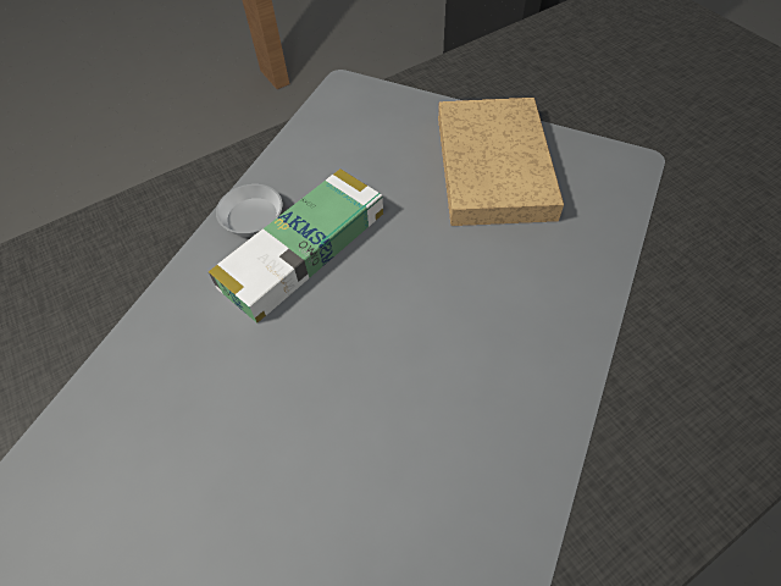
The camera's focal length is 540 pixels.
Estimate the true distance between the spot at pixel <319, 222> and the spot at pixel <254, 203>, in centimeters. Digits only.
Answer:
8.5
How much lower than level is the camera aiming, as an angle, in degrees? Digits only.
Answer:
56
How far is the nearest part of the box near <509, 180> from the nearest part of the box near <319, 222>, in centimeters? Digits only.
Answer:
6.0
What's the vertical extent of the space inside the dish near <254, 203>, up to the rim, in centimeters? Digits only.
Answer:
1.1
